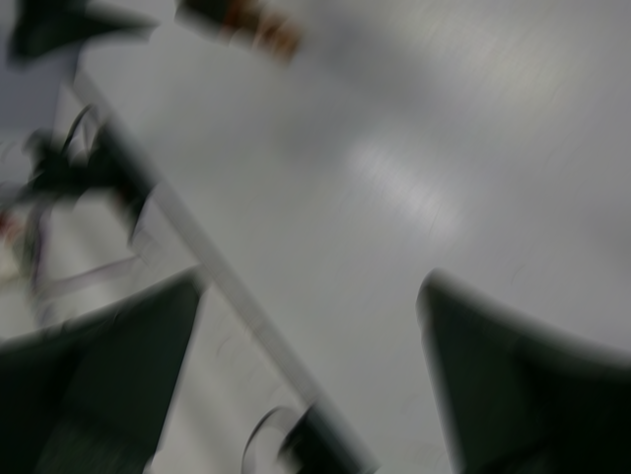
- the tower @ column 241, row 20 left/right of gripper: left
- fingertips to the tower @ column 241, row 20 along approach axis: 11.7 inches
